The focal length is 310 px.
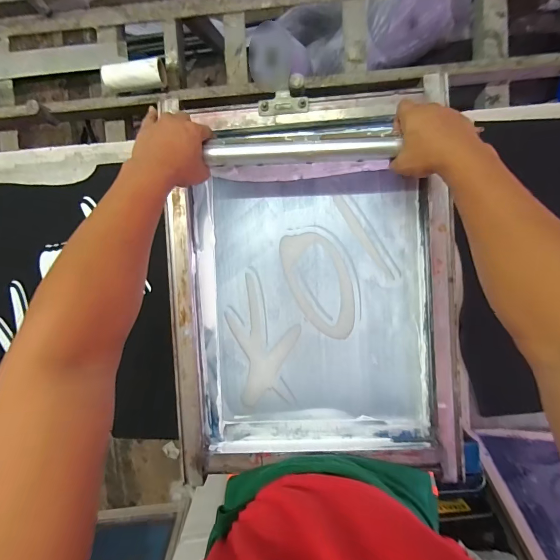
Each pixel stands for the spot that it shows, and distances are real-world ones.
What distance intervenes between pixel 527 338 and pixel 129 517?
1.716m

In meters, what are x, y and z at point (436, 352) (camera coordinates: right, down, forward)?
(0.263, 0.122, 0.525)

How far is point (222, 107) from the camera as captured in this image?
0.537 metres

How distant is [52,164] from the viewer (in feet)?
1.918

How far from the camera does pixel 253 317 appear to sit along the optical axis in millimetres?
564

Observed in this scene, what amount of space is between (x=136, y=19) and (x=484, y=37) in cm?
62.4

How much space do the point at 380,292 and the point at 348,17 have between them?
1.576 ft

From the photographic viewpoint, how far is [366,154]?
17.77 inches

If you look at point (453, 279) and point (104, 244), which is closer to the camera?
point (104, 244)

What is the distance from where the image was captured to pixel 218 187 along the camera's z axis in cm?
56.2

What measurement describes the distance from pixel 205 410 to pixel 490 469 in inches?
48.34

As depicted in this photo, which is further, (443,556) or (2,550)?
(443,556)

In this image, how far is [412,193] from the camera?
53.9 centimetres

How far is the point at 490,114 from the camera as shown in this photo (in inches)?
20.67

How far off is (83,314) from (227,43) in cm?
55.6

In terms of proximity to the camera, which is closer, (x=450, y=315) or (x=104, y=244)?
(x=104, y=244)

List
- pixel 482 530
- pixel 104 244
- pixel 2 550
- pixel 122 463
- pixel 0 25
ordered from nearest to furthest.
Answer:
pixel 2 550 → pixel 104 244 → pixel 0 25 → pixel 482 530 → pixel 122 463

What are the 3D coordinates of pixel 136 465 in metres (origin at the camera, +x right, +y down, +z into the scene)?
(-0.673, 0.869, 1.463)

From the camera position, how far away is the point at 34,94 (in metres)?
1.372

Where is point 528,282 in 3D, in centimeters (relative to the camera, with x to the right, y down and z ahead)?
(22.2, 0.2, 28.0)

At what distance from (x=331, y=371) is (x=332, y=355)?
2.9 cm

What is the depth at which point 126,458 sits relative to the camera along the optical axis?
1.467m

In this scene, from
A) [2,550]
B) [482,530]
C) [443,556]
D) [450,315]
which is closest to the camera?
[2,550]
